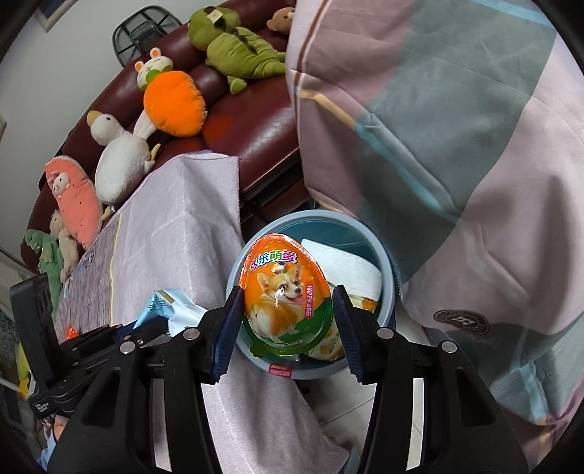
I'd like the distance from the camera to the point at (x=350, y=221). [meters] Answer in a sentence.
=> The camera is separated from the point at (x=350, y=221) by 0.297 m.
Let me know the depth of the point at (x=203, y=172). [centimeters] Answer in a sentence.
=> Seen from the camera, the point at (x=203, y=172) lies at a depth of 51.3 cm.
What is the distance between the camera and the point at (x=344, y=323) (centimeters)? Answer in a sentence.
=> Looking through the camera, the point at (x=344, y=323) is about 8.9 cm away.
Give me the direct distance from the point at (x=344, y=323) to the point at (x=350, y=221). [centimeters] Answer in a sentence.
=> Measured point to point, the point at (x=344, y=323) and the point at (x=350, y=221) are 22.4 cm apart.
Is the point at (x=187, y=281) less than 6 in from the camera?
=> no
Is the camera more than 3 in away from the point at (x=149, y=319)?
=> yes
